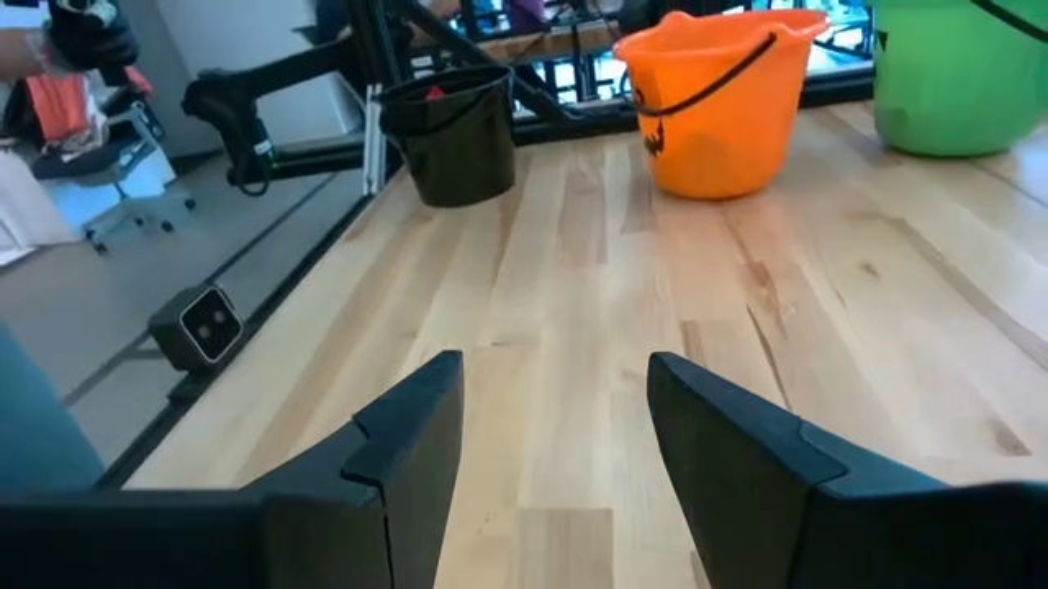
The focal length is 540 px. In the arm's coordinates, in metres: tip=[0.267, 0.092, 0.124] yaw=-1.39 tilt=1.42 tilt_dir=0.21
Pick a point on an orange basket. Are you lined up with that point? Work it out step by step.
Orange basket: at (718, 66)
Spot straight below the gripper: below the picture
Gap right in the picture ≈ 0.133 m
Gap up in the picture ≈ 0.325 m
Picture right, in the arm's axes = (cos(yaw), sin(yaw)) = (cos(-1.39), sin(-1.39)) = (0.180, -0.984)
Picture up, in the arm's axes = (-sin(yaw), cos(yaw)) = (0.984, 0.180)
Move = gap right × picture right + gap up × picture up = 0.133 × (0.180, -0.984) + 0.325 × (0.984, 0.180) = (0.344, -0.072) m
Goal = tip + move = (0.267, 0.092) + (0.344, -0.072) = (0.611, 0.020) m
Distance to move = √(0.344² + (-0.072)²) = 0.351 m
Lined up (within 0.02 m)? 0.351 ≥ 0.02, so no
